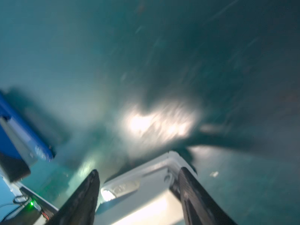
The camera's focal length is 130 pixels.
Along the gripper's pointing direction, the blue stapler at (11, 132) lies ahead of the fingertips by 11 cm.
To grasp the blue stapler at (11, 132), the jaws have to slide left.
